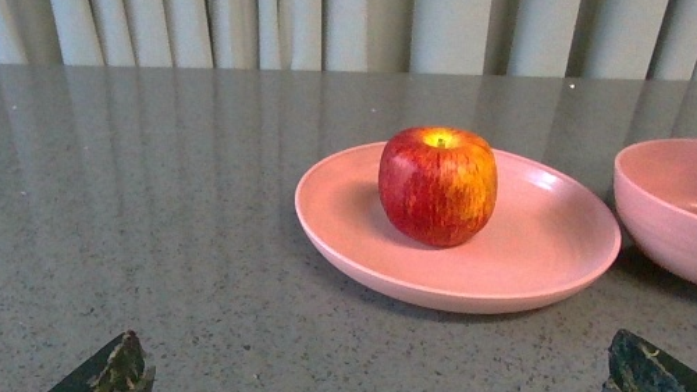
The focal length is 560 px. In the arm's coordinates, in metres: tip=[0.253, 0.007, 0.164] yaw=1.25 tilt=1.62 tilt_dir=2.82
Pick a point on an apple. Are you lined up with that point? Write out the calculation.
Apple: at (436, 168)
Going straight down, the gripper lands: below the picture
Gap right in the picture ≈ 0.060 m
Gap up in the picture ≈ 0.207 m
Picture right, in the arm's axes = (cos(yaw), sin(yaw)) = (cos(1.25), sin(1.25)) = (0.315, 0.949)
Picture up, in the arm's axes = (-sin(yaw), cos(yaw)) = (-0.949, 0.315)
Move = gap right × picture right + gap up × picture up = 0.060 × (0.315, 0.949) + 0.207 × (-0.949, 0.315) = (-0.178, 0.122) m
Goal = tip + move = (0.253, 0.007) + (-0.178, 0.122) = (0.075, 0.129) m
Length of the move = √((-0.178)² + 0.122²) = 0.216 m
Lined up (within 0.02 m)? 0.216 ≥ 0.02, so no
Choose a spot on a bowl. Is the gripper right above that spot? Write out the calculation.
Bowl: at (686, 192)
Going straight down, the gripper lands: below the picture
Gap right in the picture ≈ 0.251 m
Gap up in the picture ≈ 0.266 m
Picture right, in the arm's axes = (cos(yaw), sin(yaw)) = (cos(1.25), sin(1.25)) = (0.315, 0.949)
Picture up, in the arm's axes = (-sin(yaw), cos(yaw)) = (-0.949, 0.315)
Move = gap right × picture right + gap up × picture up = 0.251 × (0.315, 0.949) + 0.266 × (-0.949, 0.315) = (-0.173, 0.322) m
Goal = tip + move = (0.253, 0.007) + (-0.173, 0.322) = (0.080, 0.329) m
Length of the move = √((-0.173)² + 0.322²) = 0.366 m
Lined up (within 0.02 m)? 0.366 ≥ 0.02, so no
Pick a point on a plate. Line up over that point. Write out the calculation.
Plate: at (550, 238)
Going straight down, the gripper lands: below the picture
Gap right in the picture ≈ 0.142 m
Gap up in the picture ≈ 0.221 m
Picture right, in the arm's axes = (cos(yaw), sin(yaw)) = (cos(1.25), sin(1.25)) = (0.315, 0.949)
Picture up, in the arm's axes = (-sin(yaw), cos(yaw)) = (-0.949, 0.315)
Move = gap right × picture right + gap up × picture up = 0.142 × (0.315, 0.949) + 0.221 × (-0.949, 0.315) = (-0.165, 0.204) m
Goal = tip + move = (0.253, 0.007) + (-0.165, 0.204) = (0.088, 0.211) m
Length of the move = √((-0.165)² + 0.204²) = 0.262 m
Already lined up (within 0.02 m)? 0.262 ≥ 0.02, so no
